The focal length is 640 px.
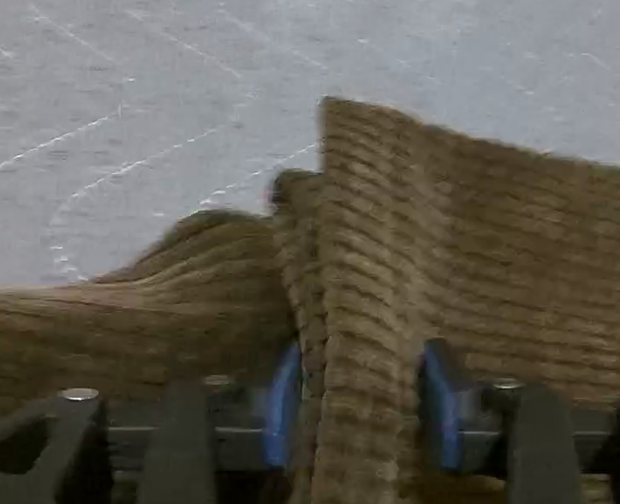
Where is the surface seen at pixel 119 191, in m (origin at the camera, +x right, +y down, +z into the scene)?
(-0.076, -0.023, 0.244)

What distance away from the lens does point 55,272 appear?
8.69 inches

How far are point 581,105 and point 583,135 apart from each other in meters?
0.025

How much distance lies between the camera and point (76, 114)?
0.859ft

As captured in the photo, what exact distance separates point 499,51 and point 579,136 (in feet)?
0.223

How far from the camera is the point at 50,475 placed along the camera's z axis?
0.246 ft

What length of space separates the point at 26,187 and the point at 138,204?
48 mm

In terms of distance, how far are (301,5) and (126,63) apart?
102 mm

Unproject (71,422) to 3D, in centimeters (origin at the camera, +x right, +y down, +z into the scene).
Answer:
(-3.6, 2.6, 8.9)

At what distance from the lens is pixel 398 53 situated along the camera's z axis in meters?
0.315

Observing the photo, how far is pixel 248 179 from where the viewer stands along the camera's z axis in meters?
0.257

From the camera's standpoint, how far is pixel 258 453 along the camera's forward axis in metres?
0.096

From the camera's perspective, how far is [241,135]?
0.269 m

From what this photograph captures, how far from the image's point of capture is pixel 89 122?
0.261m

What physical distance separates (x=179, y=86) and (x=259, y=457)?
219mm

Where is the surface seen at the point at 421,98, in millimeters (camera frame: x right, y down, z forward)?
(54, -74, 299)

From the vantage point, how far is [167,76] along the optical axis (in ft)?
0.922
